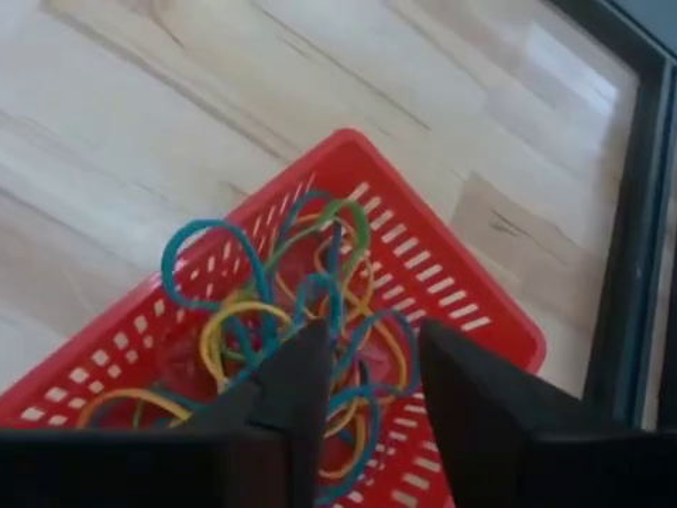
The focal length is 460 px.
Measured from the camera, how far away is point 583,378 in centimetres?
25.1

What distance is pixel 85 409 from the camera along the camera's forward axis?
0.135 metres

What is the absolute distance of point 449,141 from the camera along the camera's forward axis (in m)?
0.263

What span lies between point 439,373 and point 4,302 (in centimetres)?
15.4

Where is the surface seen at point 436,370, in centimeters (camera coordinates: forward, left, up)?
(9.2, -2.0, -2.3)

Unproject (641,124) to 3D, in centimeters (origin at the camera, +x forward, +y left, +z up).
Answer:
(33.1, -21.7, 9.3)

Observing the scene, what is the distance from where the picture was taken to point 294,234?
0.581 ft

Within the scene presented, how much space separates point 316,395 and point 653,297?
0.869ft

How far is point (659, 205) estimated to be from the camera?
0.294 meters

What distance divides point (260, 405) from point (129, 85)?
18.4 cm

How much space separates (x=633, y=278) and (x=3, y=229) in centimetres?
31.2

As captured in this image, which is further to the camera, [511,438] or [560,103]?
[560,103]

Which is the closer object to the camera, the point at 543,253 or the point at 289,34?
the point at 289,34

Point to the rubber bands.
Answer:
(289,318)

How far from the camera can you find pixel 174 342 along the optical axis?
153 millimetres

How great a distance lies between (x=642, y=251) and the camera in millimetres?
276

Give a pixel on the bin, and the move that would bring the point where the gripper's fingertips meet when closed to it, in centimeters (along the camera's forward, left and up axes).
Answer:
(485, 318), offset (7.1, -4.9, -0.6)

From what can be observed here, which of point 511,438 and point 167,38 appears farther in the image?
point 167,38

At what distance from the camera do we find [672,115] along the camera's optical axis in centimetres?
32.7
